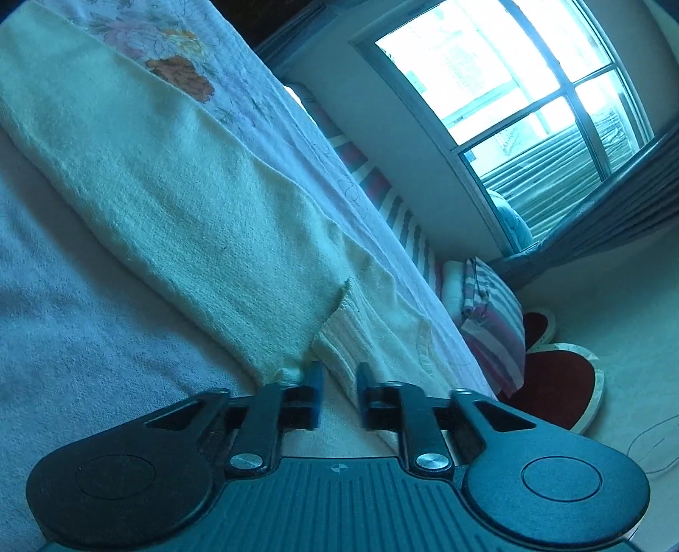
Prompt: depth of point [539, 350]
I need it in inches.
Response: 61.9 inches.

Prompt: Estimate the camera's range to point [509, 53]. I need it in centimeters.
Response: 124.2 centimeters.

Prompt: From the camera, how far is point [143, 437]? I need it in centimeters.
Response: 6.1 centimeters.

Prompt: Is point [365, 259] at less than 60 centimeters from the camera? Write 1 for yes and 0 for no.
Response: 1

